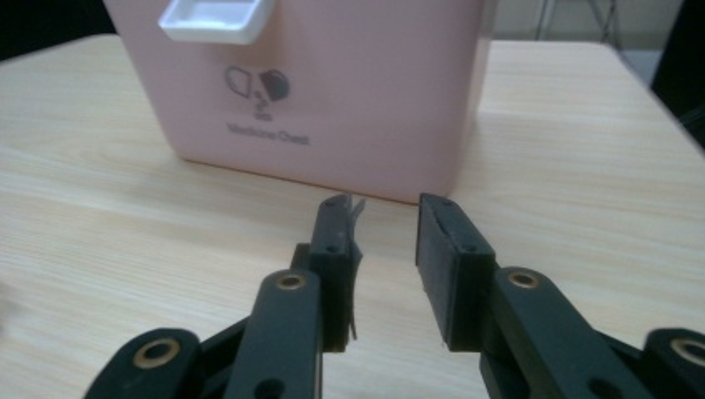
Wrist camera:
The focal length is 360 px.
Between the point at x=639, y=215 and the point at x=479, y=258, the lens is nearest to the point at x=479, y=258.
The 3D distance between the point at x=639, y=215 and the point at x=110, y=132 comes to 15.5 inches.
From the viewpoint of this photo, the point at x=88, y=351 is 5.8 inches away.
